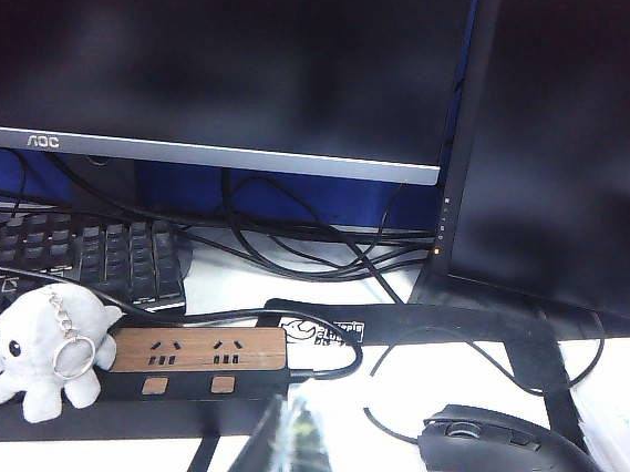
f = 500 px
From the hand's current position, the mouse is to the right.
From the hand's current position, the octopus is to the left.
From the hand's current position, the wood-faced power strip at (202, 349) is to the left.
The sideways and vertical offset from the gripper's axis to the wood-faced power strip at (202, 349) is 88 millimeters to the left and 189 millimeters down.
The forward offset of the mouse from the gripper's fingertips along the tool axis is 126 millimeters.
